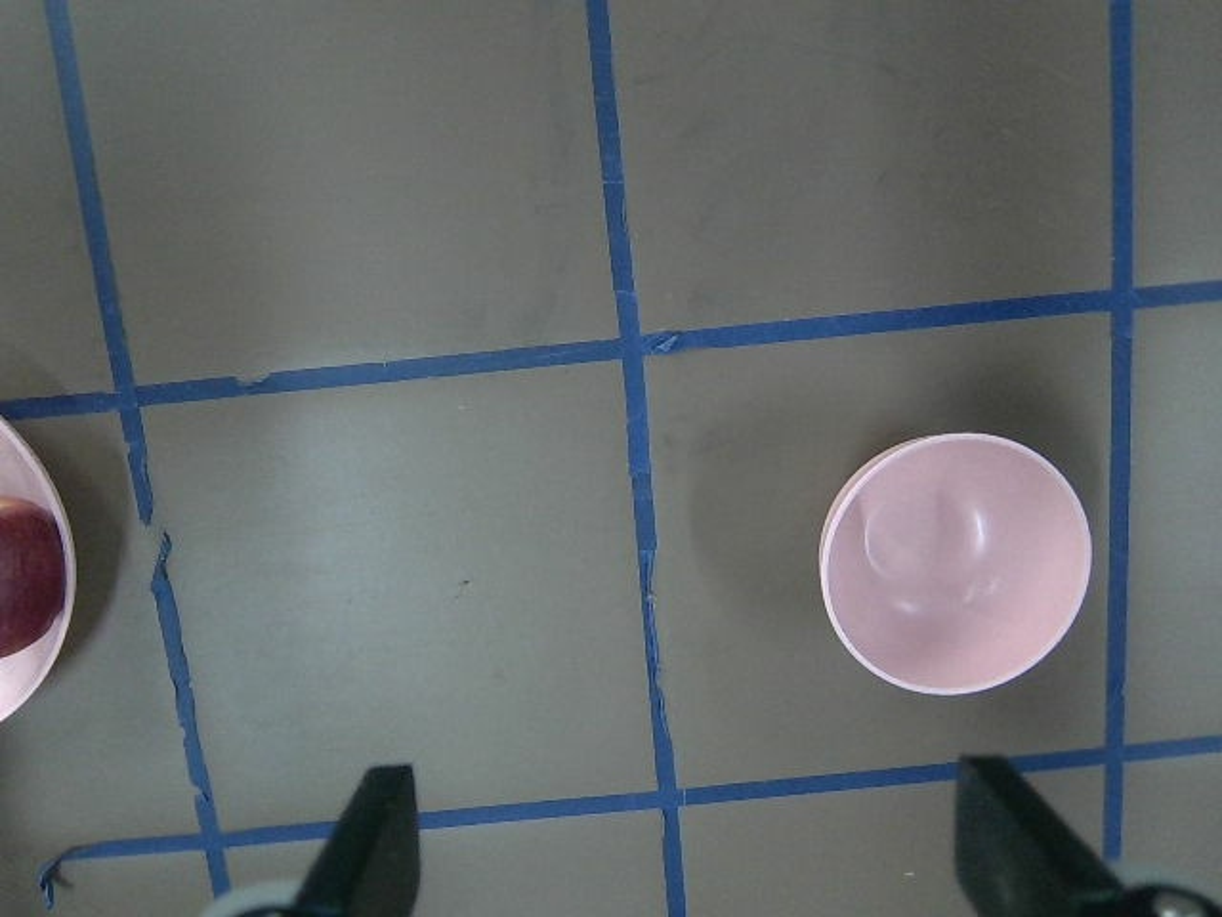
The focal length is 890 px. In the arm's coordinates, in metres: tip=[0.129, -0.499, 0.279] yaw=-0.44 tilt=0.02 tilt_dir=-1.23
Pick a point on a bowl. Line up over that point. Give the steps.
Bowl: pixel (957, 535)
Where the gripper would land: (635, 513)
Gap right in the image: about 0.157 m
Gap up in the image: about -0.014 m
Image right, in the arm's axes = (cos(yaw), sin(yaw)) = (cos(-0.44), sin(-0.44)) = (0.905, -0.426)
Image up, in the arm's axes = (-sin(yaw), cos(yaw)) = (0.426, 0.905)
Move = gap right * image right + gap up * image up = 0.157 * (0.905, -0.426) + (-0.014) * (0.426, 0.905) = (0.136, -0.080) m
Target = tip + move = (0.129, -0.499) + (0.136, -0.080) = (0.265, -0.579) m
Length of the move = sqrt(0.136^2 + (-0.080)^2) = 0.158 m
Lined up to begin with (within 0.02 m)? 0.158 >= 0.02, so no
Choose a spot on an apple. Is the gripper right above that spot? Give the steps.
Apple: pixel (31, 549)
Where the gripper would land: (635, 513)
Gap right in the image: about -0.268 m
Gap up in the image: about -0.002 m
Image right, in the arm's axes = (cos(yaw), sin(yaw)) = (cos(-0.44), sin(-0.44)) = (0.905, -0.426)
Image up, in the arm's axes = (-sin(yaw), cos(yaw)) = (0.426, 0.905)
Move = gap right * image right + gap up * image up = -0.268 * (0.905, -0.426) + (-0.002) * (0.426, 0.905) = (-0.243, 0.112) m
Target = tip + move = (0.129, -0.499) + (-0.243, 0.112) = (-0.114, -0.387) m
Length of the move = sqrt((-0.243)^2 + 0.112^2) = 0.268 m
Lined up (within 0.02 m)? 0.268 >= 0.02, so no
